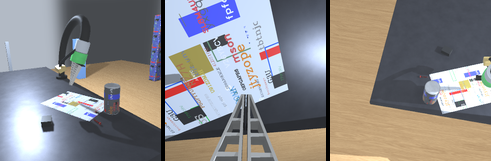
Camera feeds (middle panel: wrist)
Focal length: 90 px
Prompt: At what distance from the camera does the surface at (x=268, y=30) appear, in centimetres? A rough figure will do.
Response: Roughly 15 cm.

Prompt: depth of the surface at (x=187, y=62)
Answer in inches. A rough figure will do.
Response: Roughly 6 in.

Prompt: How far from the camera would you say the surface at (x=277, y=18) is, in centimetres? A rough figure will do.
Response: Roughly 14 cm.

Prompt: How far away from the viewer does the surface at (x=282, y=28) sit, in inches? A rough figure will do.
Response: Roughly 6 in.

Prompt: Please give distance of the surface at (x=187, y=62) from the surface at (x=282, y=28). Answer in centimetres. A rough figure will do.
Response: Roughly 16 cm.

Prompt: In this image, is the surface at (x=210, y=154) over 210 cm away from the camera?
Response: No.

